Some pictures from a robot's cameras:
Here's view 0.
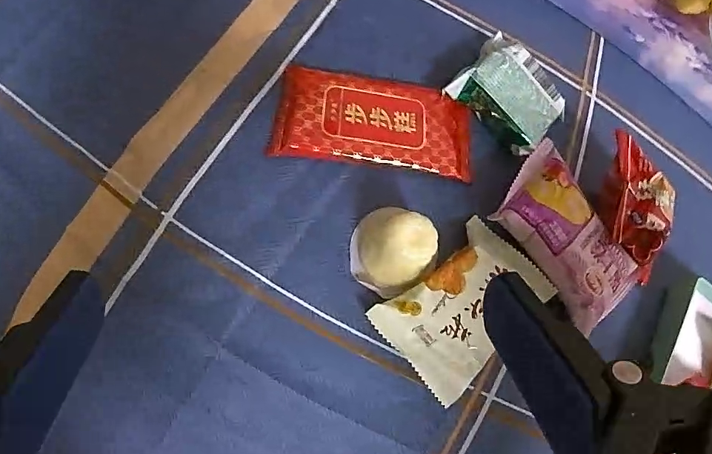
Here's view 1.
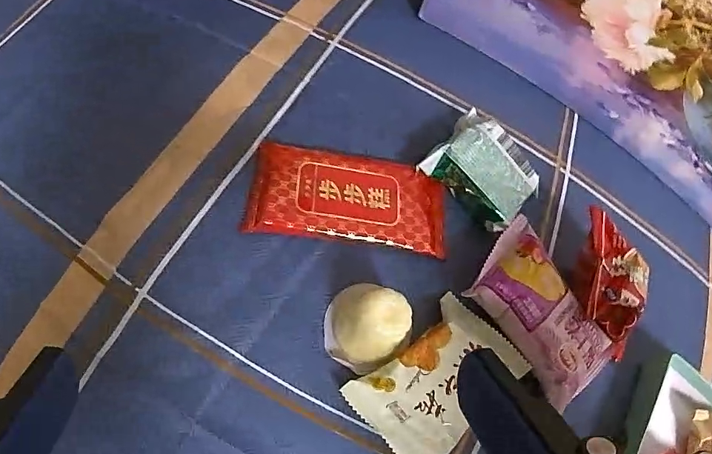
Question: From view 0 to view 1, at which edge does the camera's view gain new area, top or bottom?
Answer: top

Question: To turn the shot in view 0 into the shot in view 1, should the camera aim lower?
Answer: no

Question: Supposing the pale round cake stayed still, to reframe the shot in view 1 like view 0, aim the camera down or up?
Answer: down

